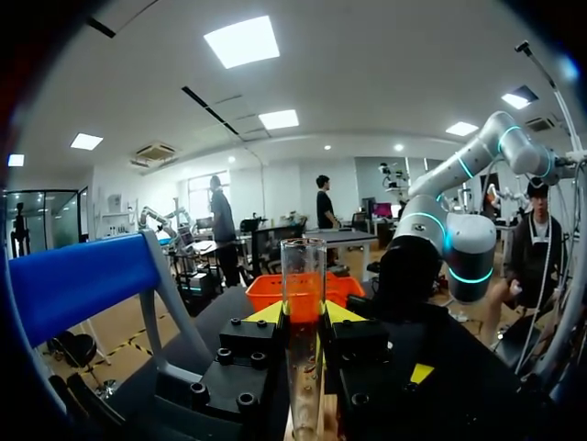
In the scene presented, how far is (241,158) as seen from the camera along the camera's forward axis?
14.194 feet

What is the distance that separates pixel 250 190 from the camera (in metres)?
4.90

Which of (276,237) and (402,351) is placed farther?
(276,237)

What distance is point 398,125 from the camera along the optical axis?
315.3cm

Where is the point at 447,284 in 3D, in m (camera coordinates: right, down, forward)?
(1.805, 0.679, 1.894)

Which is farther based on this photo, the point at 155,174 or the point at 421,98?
the point at 155,174

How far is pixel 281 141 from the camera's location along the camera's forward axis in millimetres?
3717

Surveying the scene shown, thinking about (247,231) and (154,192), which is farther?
(154,192)

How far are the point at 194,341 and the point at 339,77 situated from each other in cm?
262.7

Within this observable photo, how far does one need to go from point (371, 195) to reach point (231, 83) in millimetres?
4335

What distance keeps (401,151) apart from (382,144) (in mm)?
872

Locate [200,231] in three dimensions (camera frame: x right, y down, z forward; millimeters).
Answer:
(-3074, 25, 5255)

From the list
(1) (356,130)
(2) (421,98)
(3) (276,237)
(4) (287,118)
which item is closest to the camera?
(3) (276,237)

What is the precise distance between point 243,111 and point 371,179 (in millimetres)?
3810

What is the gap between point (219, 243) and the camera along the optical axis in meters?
2.30

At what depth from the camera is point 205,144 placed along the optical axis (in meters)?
3.38

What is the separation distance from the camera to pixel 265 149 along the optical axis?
13.096ft

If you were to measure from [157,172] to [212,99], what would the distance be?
3242 millimetres

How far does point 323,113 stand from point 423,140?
8.239ft

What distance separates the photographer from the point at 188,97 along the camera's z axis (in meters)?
1.71

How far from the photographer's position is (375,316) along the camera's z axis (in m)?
0.20

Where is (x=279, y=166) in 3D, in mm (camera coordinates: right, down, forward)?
(-632, -1664, 4908)

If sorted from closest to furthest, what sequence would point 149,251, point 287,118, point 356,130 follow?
point 149,251 < point 287,118 < point 356,130
